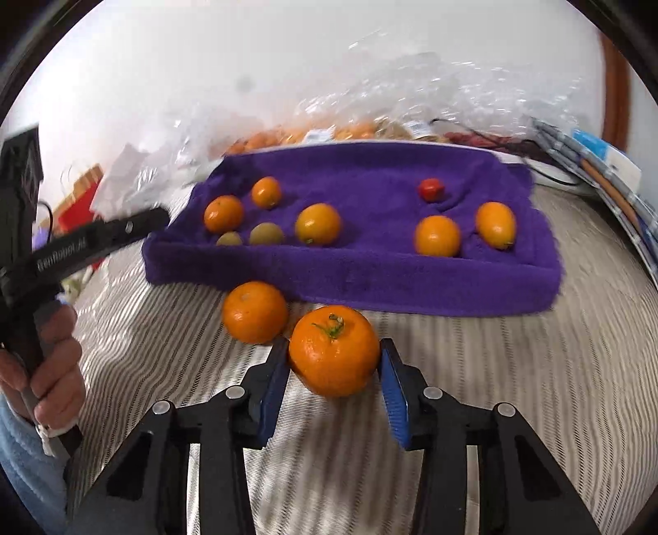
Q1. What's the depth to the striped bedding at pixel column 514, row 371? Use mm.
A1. 111 mm

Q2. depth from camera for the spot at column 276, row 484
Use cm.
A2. 9.1 cm

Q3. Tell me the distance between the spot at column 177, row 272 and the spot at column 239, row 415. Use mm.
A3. 178 mm

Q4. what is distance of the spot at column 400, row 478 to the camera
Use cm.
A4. 8.7 cm

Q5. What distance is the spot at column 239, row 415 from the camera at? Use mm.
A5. 69 mm

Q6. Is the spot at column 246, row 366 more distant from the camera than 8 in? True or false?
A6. false

